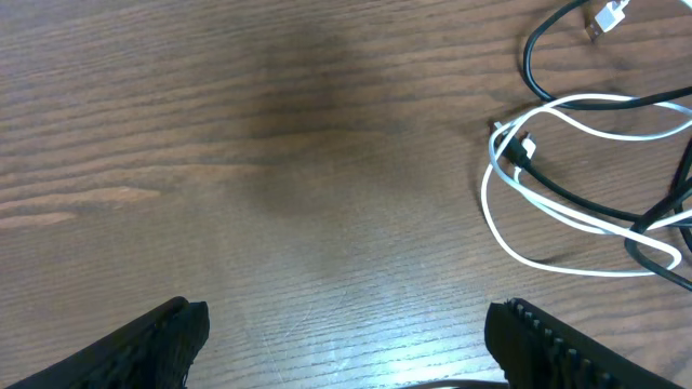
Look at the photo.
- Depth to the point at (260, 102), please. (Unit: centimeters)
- 24.9 cm, roughly.
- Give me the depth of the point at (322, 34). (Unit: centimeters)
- It's 25.3 cm away.
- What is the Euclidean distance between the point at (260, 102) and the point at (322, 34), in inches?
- 2.6 in or so.
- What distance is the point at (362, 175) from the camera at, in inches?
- Looks like 9.6 in.
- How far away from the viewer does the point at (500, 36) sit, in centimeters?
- About 25.2 cm.
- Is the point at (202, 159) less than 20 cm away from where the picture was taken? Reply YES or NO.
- NO
